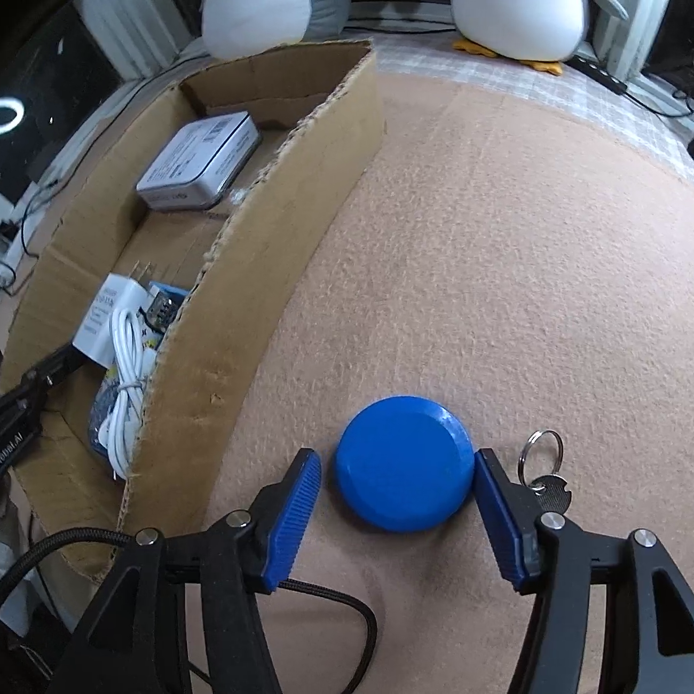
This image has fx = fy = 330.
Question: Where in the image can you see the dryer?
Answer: I can't tell, because I don't see any dryer.

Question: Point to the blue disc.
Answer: (x=405, y=470)

